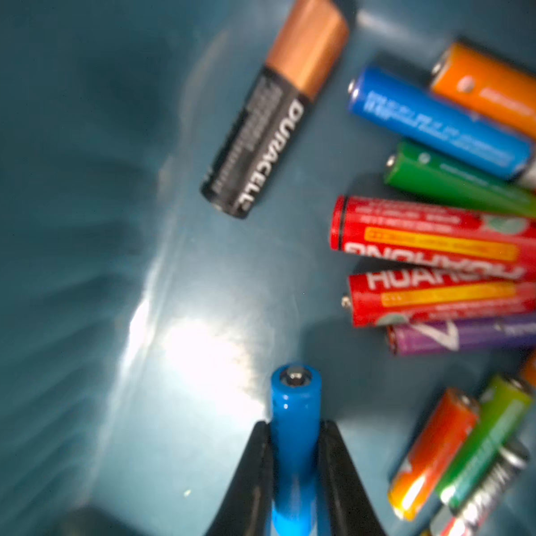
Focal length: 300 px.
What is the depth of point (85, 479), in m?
0.114
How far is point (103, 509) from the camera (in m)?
0.119
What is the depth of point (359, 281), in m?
0.080
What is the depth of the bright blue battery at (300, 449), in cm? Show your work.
Actual span ≈ 1.1 cm
Edge pixels: (275, 449), (316, 450)
Apparent span = √((316 - 275)² + (450 - 449)²) = 41 px
Distance from the camera = focal length · actual span / apparent span = 300 · 1.1 / 41 = 8.0 cm
